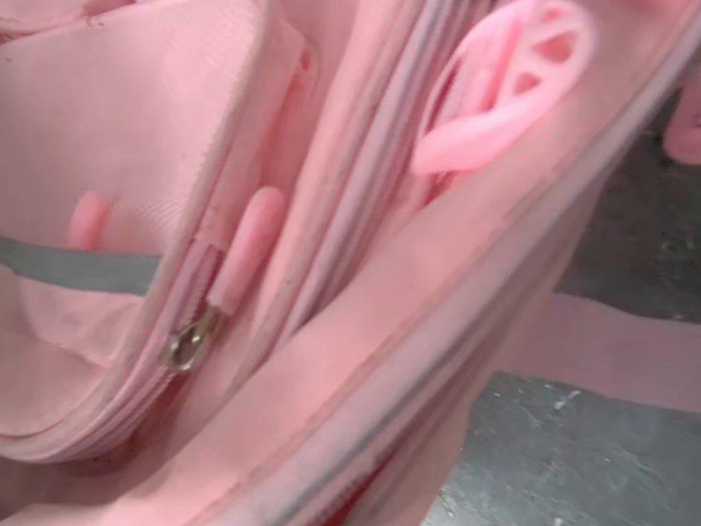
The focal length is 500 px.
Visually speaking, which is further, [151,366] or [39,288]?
[39,288]

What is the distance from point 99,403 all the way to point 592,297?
7.26 inches

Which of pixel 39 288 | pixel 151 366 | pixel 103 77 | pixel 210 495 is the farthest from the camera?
pixel 103 77

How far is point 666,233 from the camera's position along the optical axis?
0.671 ft

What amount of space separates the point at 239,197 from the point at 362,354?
0.175 ft

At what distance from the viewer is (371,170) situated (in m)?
0.114

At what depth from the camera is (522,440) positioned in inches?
8.38

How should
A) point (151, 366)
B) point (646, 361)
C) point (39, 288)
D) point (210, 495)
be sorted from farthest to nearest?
point (646, 361) > point (39, 288) > point (151, 366) > point (210, 495)

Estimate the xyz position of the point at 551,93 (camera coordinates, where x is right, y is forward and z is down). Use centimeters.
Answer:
(3.5, 9.9, -2.8)

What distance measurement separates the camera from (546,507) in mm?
207

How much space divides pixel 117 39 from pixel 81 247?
0.229 ft

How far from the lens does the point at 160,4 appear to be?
0.519 feet

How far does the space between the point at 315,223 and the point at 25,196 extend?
11.8cm

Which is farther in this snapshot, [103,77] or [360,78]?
[103,77]

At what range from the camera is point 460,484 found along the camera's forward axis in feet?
0.721

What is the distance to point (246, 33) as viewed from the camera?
0.131m

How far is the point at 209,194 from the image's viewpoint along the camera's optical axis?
117 mm

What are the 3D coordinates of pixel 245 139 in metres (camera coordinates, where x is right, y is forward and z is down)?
(-0.026, 0.122, -0.028)

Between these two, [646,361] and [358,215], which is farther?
[646,361]

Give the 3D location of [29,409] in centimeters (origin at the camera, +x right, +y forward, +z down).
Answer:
(-8.5, 12.0, 3.6)

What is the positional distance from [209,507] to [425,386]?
0.042 m

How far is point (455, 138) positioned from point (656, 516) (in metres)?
0.169

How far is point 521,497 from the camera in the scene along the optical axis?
21.1cm
